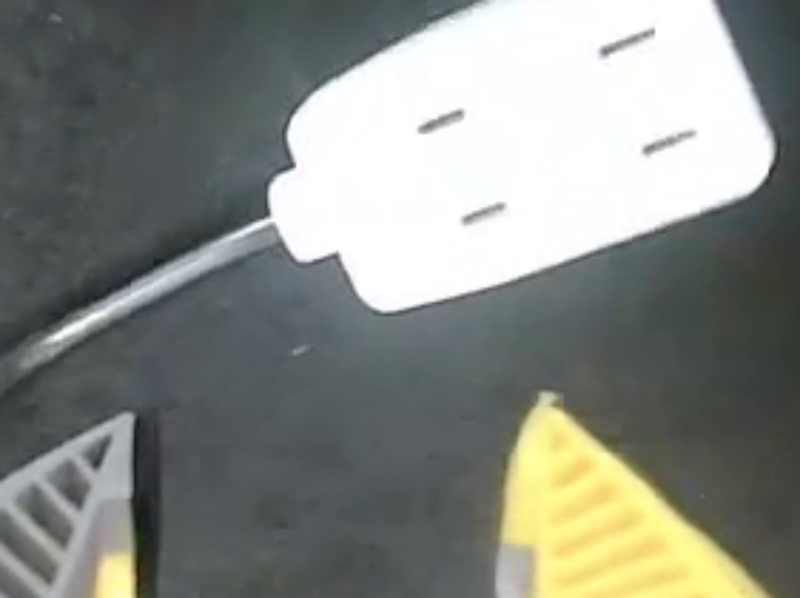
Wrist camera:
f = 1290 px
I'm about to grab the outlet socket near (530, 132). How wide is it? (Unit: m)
0.031 metres
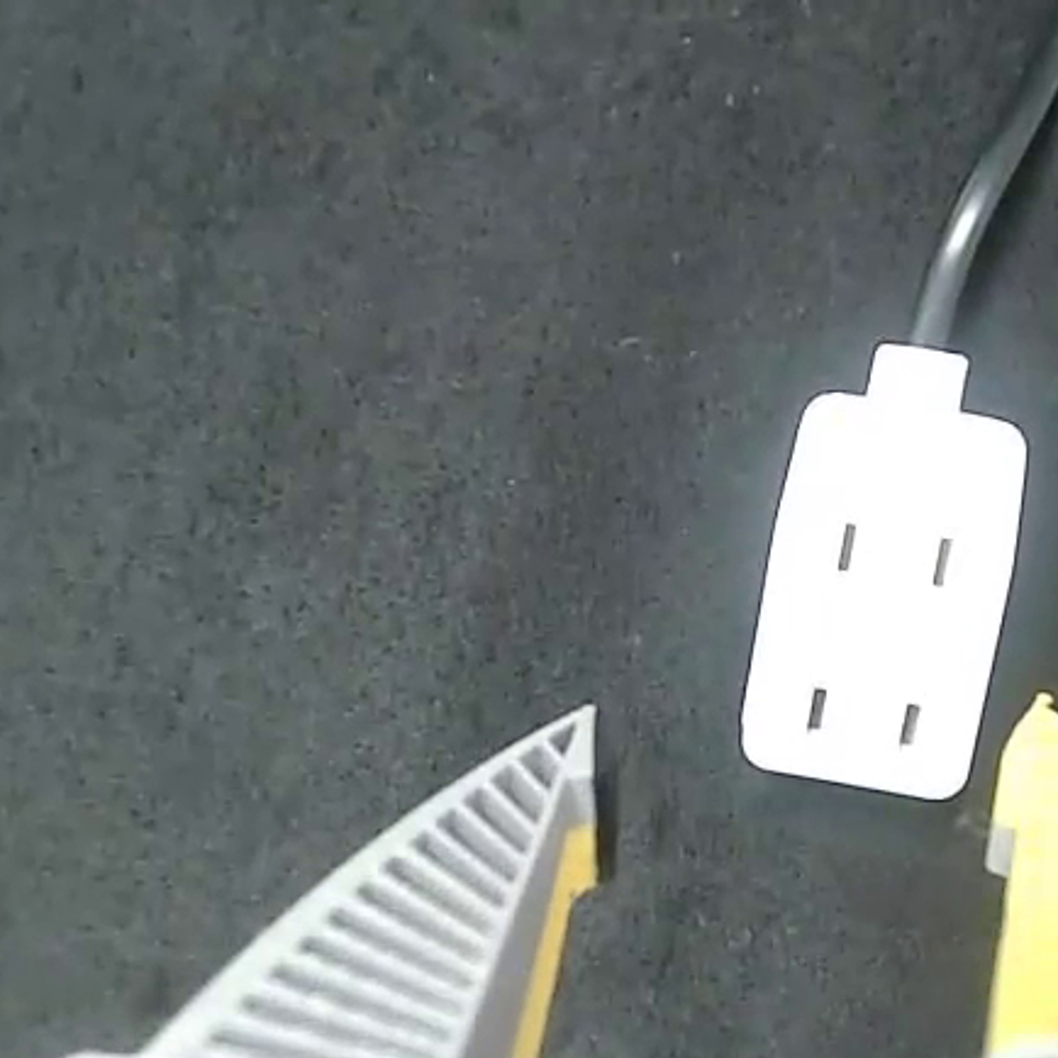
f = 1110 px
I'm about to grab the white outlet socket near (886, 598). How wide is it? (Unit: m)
0.029 metres
